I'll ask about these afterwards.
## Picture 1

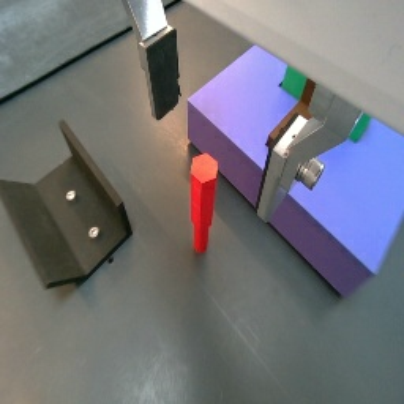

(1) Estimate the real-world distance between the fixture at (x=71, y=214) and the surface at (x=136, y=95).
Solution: roughly 17.0 cm
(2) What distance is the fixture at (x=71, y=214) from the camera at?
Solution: roughly 27.6 cm
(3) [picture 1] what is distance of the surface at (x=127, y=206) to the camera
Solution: roughly 28.9 cm
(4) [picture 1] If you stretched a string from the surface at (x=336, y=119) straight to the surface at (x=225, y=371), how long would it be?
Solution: roughly 19.3 cm
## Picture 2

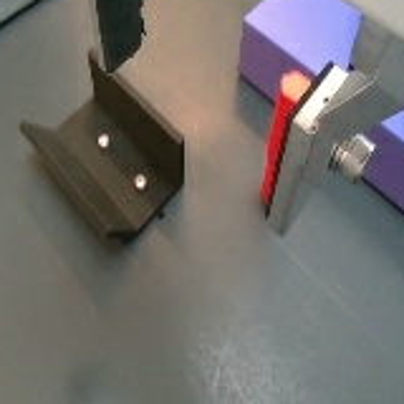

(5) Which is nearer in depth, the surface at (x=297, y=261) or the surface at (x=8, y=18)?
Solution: the surface at (x=297, y=261)
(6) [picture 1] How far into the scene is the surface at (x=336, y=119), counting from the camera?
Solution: roughly 8.1 cm
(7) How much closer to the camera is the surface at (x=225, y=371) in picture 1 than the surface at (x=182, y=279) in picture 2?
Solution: 10.0 cm
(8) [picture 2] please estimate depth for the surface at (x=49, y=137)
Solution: roughly 34.7 cm
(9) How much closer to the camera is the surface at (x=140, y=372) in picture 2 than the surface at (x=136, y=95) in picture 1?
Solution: 8.8 cm
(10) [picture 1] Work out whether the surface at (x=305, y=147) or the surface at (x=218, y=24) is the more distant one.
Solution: the surface at (x=218, y=24)
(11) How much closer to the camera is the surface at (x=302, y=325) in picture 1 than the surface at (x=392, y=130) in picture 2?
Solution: 9.0 cm
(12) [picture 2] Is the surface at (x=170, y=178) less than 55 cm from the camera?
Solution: yep
